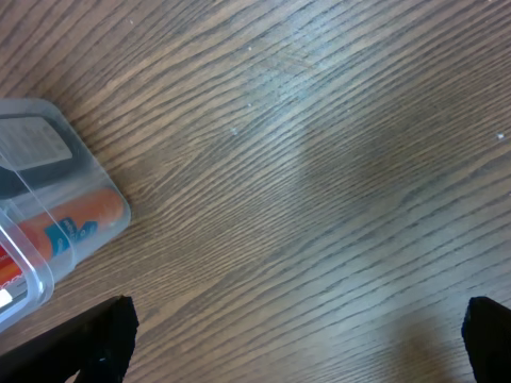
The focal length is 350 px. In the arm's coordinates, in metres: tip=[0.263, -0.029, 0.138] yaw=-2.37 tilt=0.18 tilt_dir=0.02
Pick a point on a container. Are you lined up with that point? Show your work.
Container: at (44, 209)
Where the gripper would land: (324, 175)
Gap right in the picture: about -0.153 m
Gap up in the picture: about -0.006 m
Picture right, in the arm's axes = (cos(yaw), sin(yaw)) = (cos(-2.37), sin(-2.37)) = (-0.717, -0.697)
Picture up, in the arm's axes = (-sin(yaw), cos(yaw)) = (0.697, -0.717)
Move = gap right * picture right + gap up * picture up = -0.153 * (-0.717, -0.697) + (-0.006) * (0.697, -0.717) = (0.106, 0.111) m
Goal = tip + move = (0.263, -0.029) + (0.106, 0.111) = (0.369, 0.082) m
Distance to move = sqrt(0.106^2 + 0.111^2) = 0.153 m
Lined up (within 0.02 m)? 0.153 >= 0.02, so no
